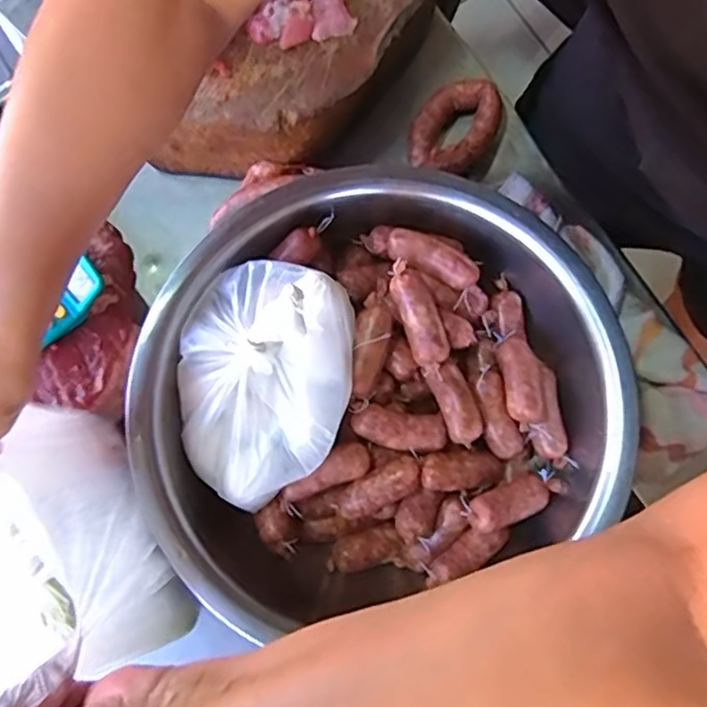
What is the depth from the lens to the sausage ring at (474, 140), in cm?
65.5
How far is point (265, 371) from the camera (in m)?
0.479
